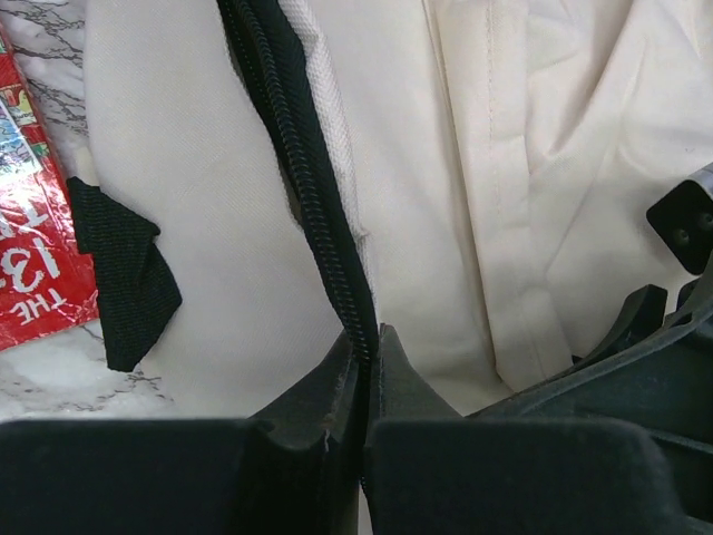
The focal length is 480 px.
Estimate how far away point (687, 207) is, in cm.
22.5
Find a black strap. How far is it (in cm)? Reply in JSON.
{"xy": [138, 292], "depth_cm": 20.8}
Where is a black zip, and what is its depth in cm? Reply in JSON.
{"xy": [266, 49], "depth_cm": 10.1}
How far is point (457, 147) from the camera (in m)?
0.239
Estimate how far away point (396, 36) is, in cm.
23.2
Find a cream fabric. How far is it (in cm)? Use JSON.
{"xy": [533, 110], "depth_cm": 24.6}
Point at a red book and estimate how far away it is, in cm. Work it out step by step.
Position in the image: (37, 300)
Edges: (7, 40), (7, 348)
Span in the image = 348 - 40 = 308 px
Real span ≈ 12.3 cm
Depth = focal length × real span / span in the image = 480 × 12.3 / 308 = 19.2 cm
